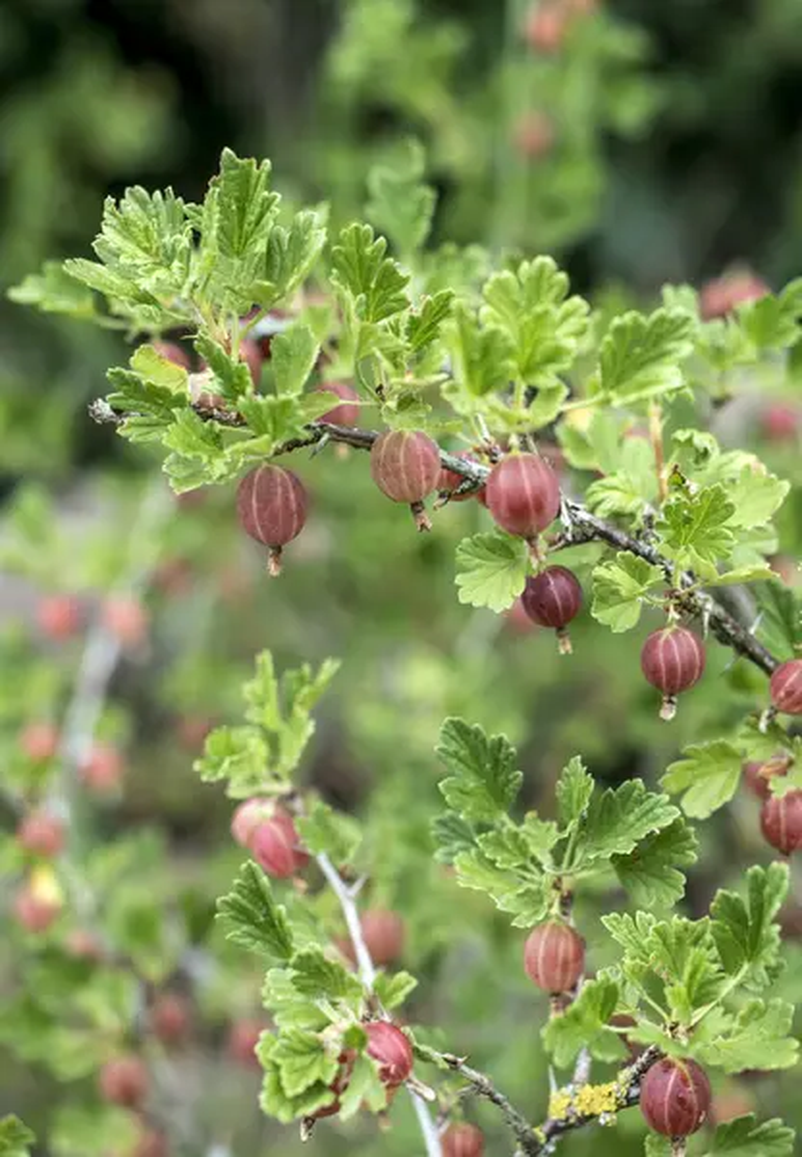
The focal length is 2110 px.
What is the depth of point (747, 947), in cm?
48.1
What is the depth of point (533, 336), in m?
0.465
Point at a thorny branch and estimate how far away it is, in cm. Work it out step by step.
Position in the image: (569, 511)
Opposite edges: (95, 402), (777, 662)
Apparent size = sqrt((777 - 95)^2 + (662 - 402)^2) = 730 px
True size ≈ 17.4 cm
Distance from the camera = focal length * true size / apparent size = 2110 * 17.4 / 730 = 50.3 cm
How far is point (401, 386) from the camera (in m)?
0.493
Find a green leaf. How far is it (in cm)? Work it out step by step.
Position in the image: (536, 319)
Opposite edges: (519, 267), (552, 384)
Apparent size = sqrt((552 - 519)^2 + (384 - 267)^2) = 122 px
True size ≈ 2.7 cm
Distance from the camera = focal length * true size / apparent size = 2110 * 2.7 / 122 = 46.7 cm
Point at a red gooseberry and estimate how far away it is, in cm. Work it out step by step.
Position in the image: (272, 510)
Opposite edges: (268, 465), (278, 573)
Apparent size = sqrt((278 - 268)^2 + (573 - 465)^2) = 108 px
True size ≈ 2.5 cm
Distance from the camera = focal length * true size / apparent size = 2110 * 2.5 / 108 = 48.8 cm
